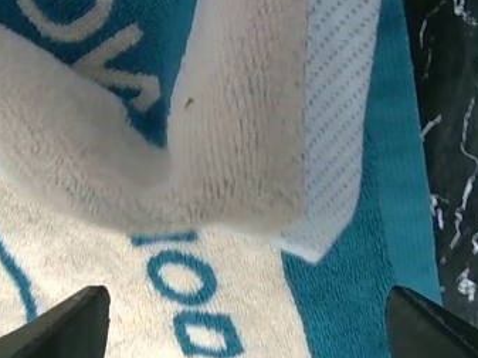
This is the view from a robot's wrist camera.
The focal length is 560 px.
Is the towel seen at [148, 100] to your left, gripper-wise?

Yep.

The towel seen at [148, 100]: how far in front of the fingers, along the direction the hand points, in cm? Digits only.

5.3

